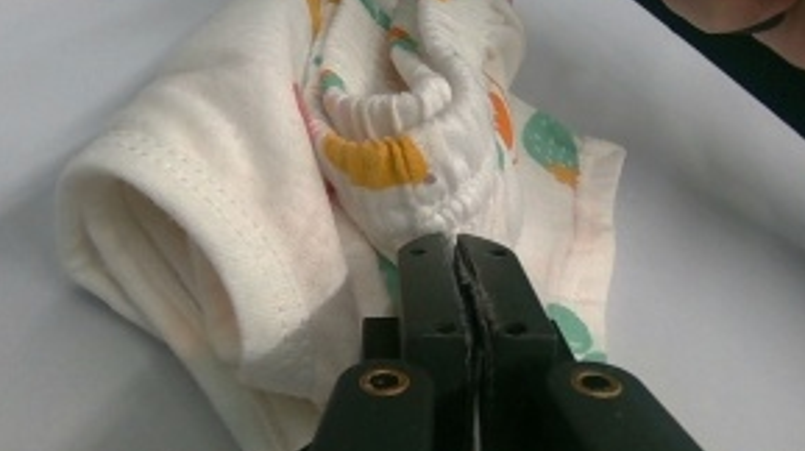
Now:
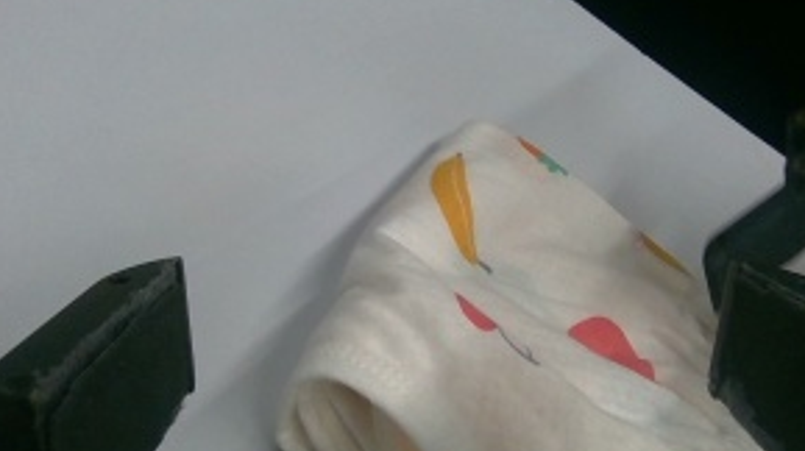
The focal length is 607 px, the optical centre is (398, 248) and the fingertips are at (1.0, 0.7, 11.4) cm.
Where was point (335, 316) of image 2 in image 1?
[131, 106]
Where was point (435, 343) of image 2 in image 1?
[259, 142]
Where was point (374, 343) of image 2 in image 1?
[176, 137]
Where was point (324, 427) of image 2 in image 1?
[128, 251]
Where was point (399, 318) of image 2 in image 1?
[215, 109]
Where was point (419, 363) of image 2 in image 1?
[233, 164]
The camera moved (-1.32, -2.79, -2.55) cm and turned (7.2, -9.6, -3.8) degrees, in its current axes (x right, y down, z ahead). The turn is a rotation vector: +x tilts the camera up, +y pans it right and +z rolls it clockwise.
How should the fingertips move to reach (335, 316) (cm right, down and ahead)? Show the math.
Same point in image 1: (131, 106)
Lens distortion: small
Without the rotation = (131, 106) rotated by (-7.2, 9.6, 3.8) degrees = (256, 177)
Disparity in y = 177 - 316 = -139 px
Pixels from centre = 177 - 248 = -71 px
Depth = (focal length * move down - pixels from centre * move ahead) / disparity = (607 * (-2.79) - (-71) * (-2.55)) / (-139) = (-1693.53 - 181.05) / (-139) = -1874.58 / (-139) = 13.5 cm
Right of the camera = (x - centre x) * depth / focal length = (335 - 398) * 13.5 / 607 = -1.4 cm
Down from the camera = (y - centre y) * depth / focal length = (316 - 248) * 13.5 / 607 = 1.5 cm
Offset = (right, down, depth) - fingertips = (-1.4, 1.5, 13.5) - (1.0, 0.7, 11.4) = (-2.4, 0.8, 2.1) cm
Between the fingers? no
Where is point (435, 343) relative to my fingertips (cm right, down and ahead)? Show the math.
Same point in image 1: (259, 142)
Lens distortion: small
Without the rotation = (259, 142) rotated by (-7.2, 9.6, 3.8) degrees = (369, 216)
Disparity in y = 216 - 343 = -127 px
Pixels from centre = 216 - 248 = -32 px
Depth = (focal length * move down - pixels from centre * move ahead) / disparity = (607 * (-2.79) - (-32) * (-2.55)) / (-127) = (-1693.53 - 81.6) / (-127) = -1775.13 / (-127) = 14.0 cm
Right of the camera = (x - centre x) * depth / focal length = (435 - 398) * 14.0 / 607 = 0.9 cm
Down from the camera = (y - centre y) * depth / focal length = (343 - 248) * 14.0 / 607 = 2.2 cm
Offset = (right, down, depth) - fingertips = (0.9, 2.2, 14.0) - (1.0, 0.7, 11.4) = (-0.1, 1.5, 2.6) cm
Between the fingers? no
